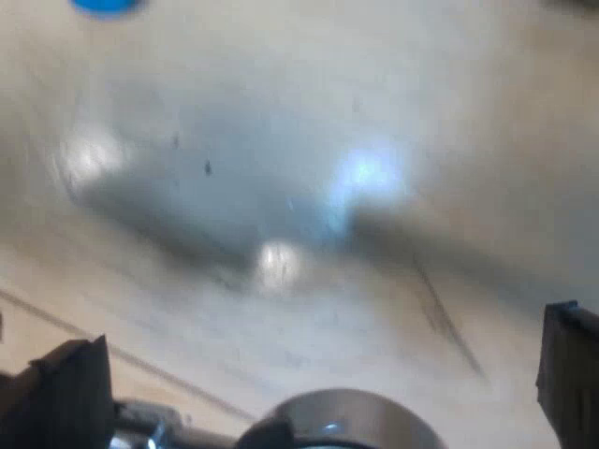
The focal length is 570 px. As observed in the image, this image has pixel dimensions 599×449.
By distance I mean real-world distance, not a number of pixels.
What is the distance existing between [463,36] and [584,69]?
2.16 inches

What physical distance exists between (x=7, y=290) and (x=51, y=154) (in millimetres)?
88

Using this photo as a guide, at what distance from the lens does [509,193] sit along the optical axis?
272mm

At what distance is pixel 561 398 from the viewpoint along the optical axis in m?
0.100

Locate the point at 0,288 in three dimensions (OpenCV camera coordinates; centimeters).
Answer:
(-18.3, 3.2, 34.3)

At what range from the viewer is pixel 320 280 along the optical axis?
299 mm

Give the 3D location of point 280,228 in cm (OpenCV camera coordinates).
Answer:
(-1.4, -0.3, 29.9)

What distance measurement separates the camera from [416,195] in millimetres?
281

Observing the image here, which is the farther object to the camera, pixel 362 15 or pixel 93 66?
pixel 93 66

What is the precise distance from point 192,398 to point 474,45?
0.778 feet

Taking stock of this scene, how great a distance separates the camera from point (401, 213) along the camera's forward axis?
28.4 cm

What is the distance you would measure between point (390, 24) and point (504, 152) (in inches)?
3.15

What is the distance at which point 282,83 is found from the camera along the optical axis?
28.7cm

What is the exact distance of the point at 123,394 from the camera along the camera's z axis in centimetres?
33.4

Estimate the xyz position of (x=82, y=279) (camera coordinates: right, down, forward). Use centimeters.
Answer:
(-12.9, 2.5, 33.0)

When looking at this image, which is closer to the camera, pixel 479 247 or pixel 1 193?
pixel 479 247

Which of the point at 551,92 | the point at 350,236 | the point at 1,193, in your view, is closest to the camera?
the point at 551,92

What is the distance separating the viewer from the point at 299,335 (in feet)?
1.003

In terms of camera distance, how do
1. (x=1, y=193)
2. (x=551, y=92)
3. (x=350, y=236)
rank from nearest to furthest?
(x=551, y=92) → (x=350, y=236) → (x=1, y=193)

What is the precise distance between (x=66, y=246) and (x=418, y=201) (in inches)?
7.85

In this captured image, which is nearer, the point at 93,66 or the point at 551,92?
the point at 551,92

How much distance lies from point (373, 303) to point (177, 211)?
116 mm

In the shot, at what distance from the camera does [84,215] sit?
0.324m
